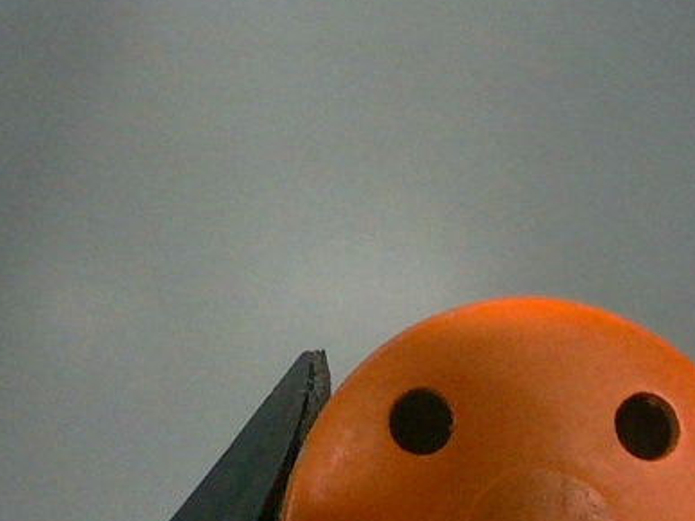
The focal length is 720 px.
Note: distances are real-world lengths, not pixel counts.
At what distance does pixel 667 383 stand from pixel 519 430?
15 mm

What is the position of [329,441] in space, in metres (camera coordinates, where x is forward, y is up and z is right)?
(0.070, -0.017, -0.002)

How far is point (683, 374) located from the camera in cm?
6.7

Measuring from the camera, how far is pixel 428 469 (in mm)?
66

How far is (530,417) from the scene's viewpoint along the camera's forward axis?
0.216 feet

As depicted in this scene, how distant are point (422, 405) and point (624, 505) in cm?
2.0

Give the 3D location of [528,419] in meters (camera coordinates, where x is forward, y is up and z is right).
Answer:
(0.066, -0.015, 0.017)

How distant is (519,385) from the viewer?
0.219 ft

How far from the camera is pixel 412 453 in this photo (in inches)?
2.66

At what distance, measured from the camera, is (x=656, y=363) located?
0.067 m

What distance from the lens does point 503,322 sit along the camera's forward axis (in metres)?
0.069

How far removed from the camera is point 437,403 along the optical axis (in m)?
0.068

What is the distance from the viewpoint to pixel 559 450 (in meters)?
0.065

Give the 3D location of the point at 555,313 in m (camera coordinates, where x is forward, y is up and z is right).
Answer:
(0.069, -0.005, 0.020)
